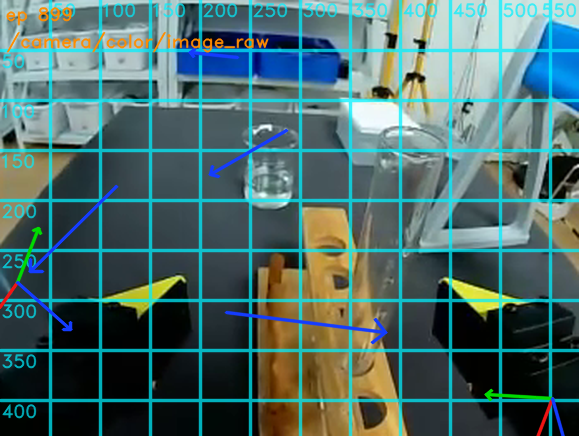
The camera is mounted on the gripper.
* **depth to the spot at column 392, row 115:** 0.53m.
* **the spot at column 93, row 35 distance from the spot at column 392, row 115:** 1.79m.
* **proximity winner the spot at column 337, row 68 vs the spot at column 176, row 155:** The spot at column 176, row 155.
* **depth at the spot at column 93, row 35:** 1.51m.
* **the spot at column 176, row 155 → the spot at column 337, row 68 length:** 1.39m.
